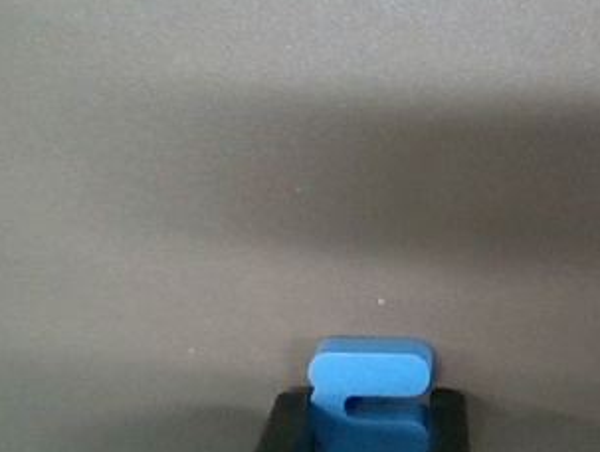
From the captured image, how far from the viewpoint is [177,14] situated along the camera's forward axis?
0.147 meters

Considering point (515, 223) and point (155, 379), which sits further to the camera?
point (155, 379)

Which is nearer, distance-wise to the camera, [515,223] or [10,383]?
[515,223]

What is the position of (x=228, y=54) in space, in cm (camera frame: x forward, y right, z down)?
(14.7, -1.3, -3.3)

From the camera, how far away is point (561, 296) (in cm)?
14.5

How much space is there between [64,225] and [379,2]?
78mm

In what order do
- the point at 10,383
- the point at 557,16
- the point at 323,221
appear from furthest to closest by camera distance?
the point at 10,383 > the point at 323,221 > the point at 557,16

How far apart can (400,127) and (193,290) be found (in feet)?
0.177

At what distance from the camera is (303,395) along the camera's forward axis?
0.534 feet

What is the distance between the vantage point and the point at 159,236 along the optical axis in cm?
16.0

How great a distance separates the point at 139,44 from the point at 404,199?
5.9cm

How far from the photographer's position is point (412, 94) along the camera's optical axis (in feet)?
0.462

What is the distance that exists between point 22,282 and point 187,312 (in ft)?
0.115

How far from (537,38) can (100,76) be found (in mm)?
84

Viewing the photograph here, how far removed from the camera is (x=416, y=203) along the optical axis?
0.480 ft

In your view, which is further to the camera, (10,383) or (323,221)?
(10,383)

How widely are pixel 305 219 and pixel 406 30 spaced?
41 millimetres

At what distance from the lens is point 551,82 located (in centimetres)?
13.4

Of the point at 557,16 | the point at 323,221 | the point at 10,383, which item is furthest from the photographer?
the point at 10,383

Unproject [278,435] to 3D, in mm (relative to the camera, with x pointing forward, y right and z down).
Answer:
(148, -3, 38)

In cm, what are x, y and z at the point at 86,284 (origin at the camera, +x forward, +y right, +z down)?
(16.7, -4.3, 1.1)

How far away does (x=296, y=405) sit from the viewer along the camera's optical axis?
15.8 centimetres

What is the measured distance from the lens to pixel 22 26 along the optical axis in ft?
0.507
